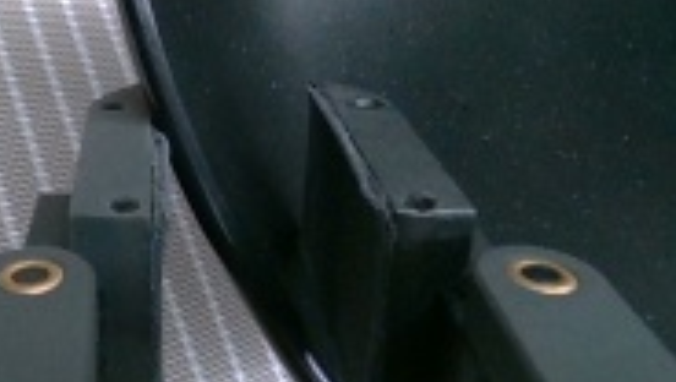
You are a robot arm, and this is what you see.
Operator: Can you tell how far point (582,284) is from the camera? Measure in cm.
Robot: 7.6 centimetres.
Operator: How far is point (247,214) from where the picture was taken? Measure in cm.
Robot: 9.9 centimetres.
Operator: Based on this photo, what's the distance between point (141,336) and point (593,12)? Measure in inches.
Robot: 6.4 inches.
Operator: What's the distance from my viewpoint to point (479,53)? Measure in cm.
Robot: 18.3 centimetres.
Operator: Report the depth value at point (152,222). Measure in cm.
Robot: 7.6 centimetres.
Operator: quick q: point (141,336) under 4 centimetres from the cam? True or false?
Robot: False.
